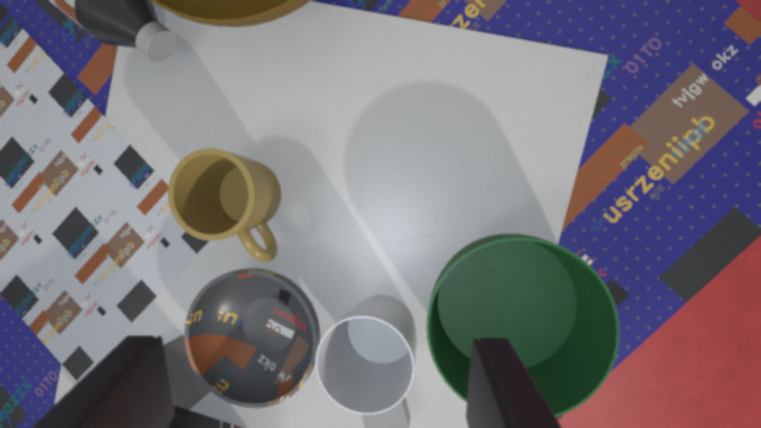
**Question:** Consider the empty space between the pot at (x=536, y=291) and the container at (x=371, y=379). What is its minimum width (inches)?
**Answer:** 0.4 inches

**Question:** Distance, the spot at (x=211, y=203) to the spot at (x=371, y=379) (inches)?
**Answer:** 8.0 inches

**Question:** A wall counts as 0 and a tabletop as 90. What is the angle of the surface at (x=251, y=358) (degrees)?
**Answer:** 59 degrees

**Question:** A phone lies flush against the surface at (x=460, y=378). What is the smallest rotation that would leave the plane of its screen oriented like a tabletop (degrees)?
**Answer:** 88 degrees

